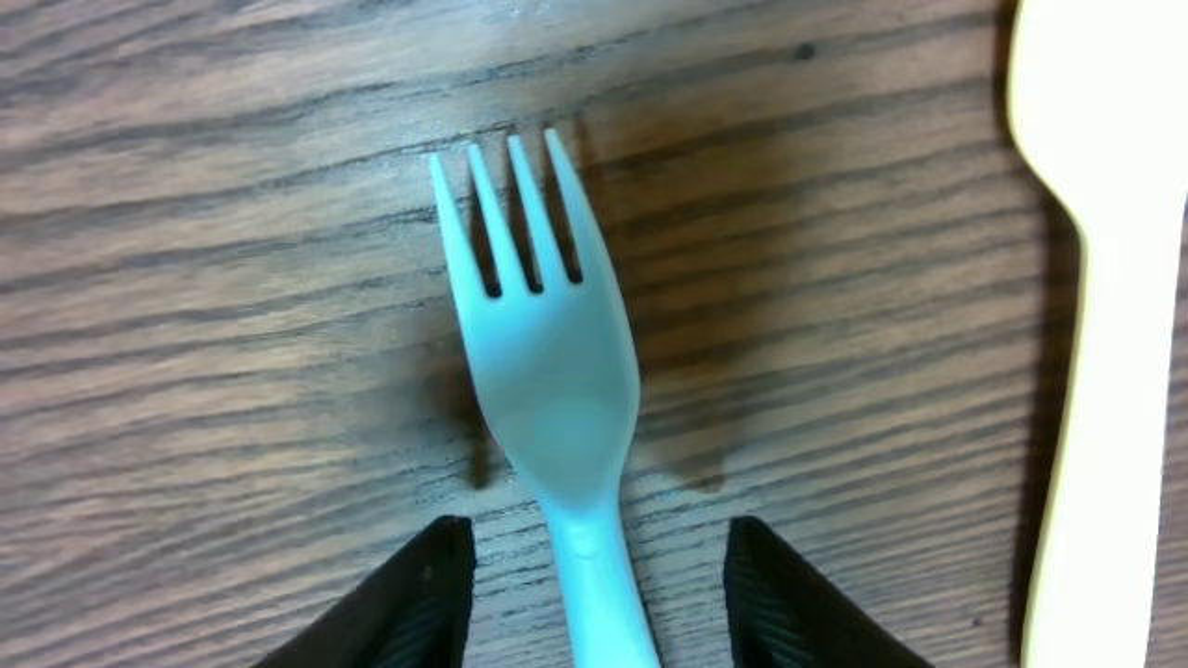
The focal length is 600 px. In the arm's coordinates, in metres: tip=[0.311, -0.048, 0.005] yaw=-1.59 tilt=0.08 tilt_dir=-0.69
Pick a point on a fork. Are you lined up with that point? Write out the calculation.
Fork: at (546, 340)
Spot straight below the gripper: (586, 536)
Gap right in the picture: about -0.006 m
Gap up in the picture: about 0.033 m
Picture right, in the arm's axes = (cos(yaw), sin(yaw)) = (cos(-1.59), sin(-1.59)) = (-0.019, -1.000)
Picture up, in the arm's axes = (-sin(yaw), cos(yaw)) = (1.000, -0.019)
Move = gap right * picture right + gap up * picture up = -0.006 * (-0.019, -1.000) + 0.033 * (1.000, -0.019) = (0.033, 0.005) m
Goal = tip + move = (0.311, -0.048) + (0.033, 0.005) = (0.344, -0.043) m
Length of the move = sqrt(0.033^2 + 0.005^2) = 0.033 m
Lined up (within 0.02 m)? 0.033 >= 0.02, so no
